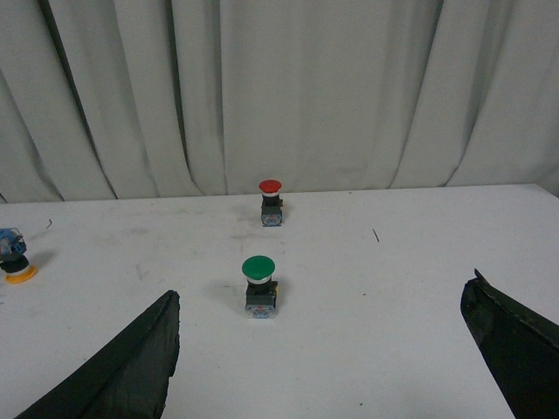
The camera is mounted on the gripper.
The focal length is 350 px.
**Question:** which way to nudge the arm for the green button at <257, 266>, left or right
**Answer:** The answer is left.

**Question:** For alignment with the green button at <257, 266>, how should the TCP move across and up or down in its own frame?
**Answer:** Go 3.5 cm left and 18.3 cm down.

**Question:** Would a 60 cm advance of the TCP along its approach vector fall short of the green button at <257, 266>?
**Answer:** no

